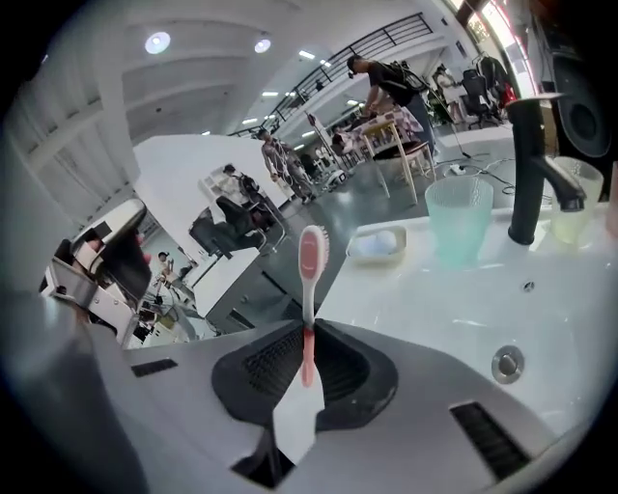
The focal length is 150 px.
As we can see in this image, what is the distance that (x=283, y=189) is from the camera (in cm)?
427.6

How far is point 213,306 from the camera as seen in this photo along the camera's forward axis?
53.1 centimetres

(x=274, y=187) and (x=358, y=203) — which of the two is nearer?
(x=358, y=203)

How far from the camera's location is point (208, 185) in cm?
269.2

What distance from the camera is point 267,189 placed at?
3.910 meters

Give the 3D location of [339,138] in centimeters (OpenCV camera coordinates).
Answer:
(76.1, -295.7, 330.9)

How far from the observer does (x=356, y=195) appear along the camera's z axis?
72.17 inches

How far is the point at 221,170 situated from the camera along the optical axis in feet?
9.594

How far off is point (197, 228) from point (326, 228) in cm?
191.5

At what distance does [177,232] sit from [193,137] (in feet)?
8.421

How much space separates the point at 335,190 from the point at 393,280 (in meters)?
2.702

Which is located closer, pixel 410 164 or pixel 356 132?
pixel 356 132

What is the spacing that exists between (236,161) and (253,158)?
579mm

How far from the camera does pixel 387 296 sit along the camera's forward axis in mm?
183

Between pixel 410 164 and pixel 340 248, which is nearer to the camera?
pixel 340 248

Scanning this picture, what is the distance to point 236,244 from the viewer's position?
6.859 ft

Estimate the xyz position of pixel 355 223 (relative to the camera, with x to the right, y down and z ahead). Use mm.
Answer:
(421, -241, 1322)

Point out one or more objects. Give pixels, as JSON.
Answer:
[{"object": "pink toothbrush", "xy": [311, 259]}]
